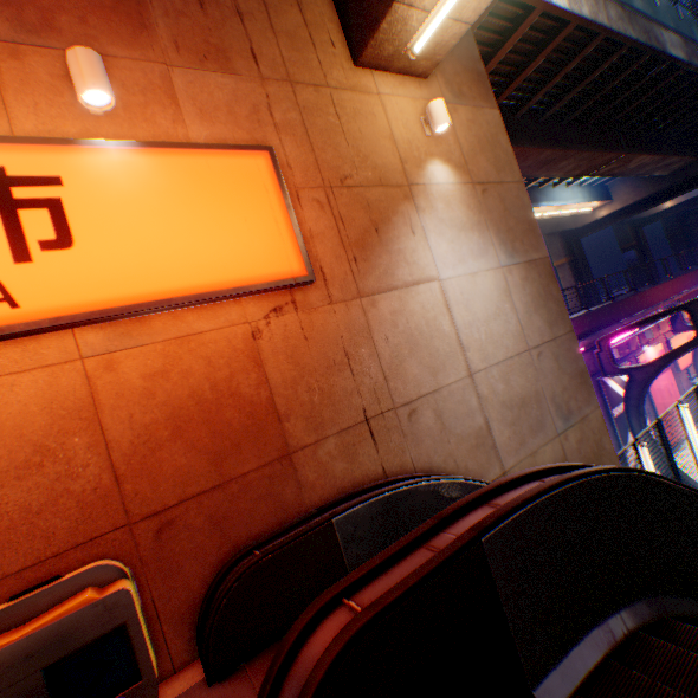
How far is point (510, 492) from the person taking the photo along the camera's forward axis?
2.53 m

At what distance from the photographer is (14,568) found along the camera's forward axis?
9.52 feet

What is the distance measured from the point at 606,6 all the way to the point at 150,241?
15760 millimetres

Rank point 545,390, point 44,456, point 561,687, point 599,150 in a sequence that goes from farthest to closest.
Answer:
point 599,150
point 545,390
point 44,456
point 561,687

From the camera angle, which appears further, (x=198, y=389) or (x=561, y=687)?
(x=198, y=389)

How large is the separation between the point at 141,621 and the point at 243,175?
13.5 ft

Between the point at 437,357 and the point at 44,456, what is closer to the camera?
the point at 44,456

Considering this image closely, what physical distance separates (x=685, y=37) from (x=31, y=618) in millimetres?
24956

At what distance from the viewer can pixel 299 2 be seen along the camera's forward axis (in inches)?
210

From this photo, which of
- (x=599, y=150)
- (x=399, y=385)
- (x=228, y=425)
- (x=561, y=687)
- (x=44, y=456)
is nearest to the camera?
(x=561, y=687)

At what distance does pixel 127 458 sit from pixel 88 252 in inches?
72.3

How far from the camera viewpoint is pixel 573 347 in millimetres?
7051

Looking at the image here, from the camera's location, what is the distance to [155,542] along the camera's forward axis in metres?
3.36

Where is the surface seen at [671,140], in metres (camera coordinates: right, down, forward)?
(19.37, -12.52, 22.36)

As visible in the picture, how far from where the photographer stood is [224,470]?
3733 mm

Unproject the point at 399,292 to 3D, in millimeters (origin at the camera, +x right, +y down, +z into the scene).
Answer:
(703, -776, 5233)

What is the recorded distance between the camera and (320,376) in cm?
441

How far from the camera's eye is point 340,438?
173 inches

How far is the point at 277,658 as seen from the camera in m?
1.73

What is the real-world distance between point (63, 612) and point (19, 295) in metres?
2.34

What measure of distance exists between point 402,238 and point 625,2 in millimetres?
14570

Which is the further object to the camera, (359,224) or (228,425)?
(359,224)

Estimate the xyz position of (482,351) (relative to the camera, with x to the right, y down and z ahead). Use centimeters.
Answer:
(207, 5, 582)
